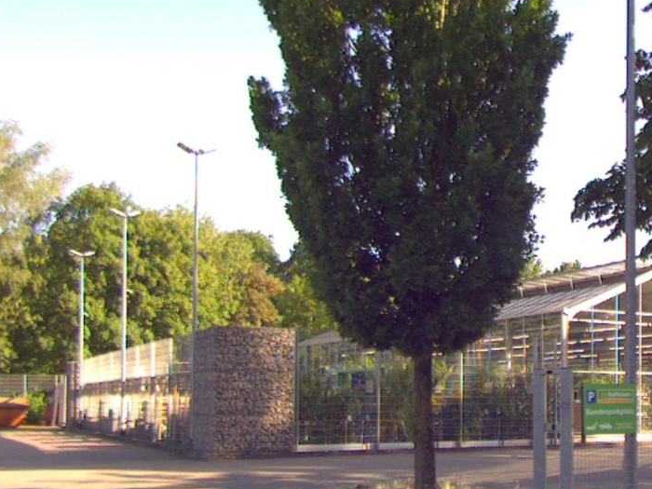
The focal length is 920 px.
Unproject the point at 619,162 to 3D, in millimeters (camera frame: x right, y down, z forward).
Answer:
(3858, -1065, 11869)

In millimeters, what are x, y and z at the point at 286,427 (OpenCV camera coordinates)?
(-940, 4288, 22486)

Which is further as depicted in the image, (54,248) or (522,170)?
(54,248)

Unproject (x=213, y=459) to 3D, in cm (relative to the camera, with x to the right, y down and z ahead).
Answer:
(-222, 413, 1854)

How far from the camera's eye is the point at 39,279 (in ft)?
193

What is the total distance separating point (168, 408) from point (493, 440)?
9.84 metres

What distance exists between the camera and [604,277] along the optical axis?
28.4 meters

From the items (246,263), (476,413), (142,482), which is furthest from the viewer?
(246,263)

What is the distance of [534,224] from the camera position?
485 inches

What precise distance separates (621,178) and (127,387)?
2593 cm

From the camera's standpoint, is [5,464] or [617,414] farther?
[5,464]

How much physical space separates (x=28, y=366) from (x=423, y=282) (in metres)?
49.3

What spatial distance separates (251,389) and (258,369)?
1.69ft

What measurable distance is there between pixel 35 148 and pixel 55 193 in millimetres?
4382

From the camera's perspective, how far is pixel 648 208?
11776mm

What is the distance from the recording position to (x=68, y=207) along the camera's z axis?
5817 centimetres

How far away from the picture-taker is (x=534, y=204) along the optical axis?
1256 centimetres

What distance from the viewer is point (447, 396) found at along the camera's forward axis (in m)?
25.5

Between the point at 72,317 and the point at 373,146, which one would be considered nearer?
the point at 373,146

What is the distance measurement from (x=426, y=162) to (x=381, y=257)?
4.14 feet

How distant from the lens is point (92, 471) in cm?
1599

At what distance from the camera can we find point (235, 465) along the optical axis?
687 inches

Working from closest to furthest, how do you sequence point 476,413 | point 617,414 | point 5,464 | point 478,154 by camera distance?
point 617,414 < point 478,154 < point 5,464 < point 476,413
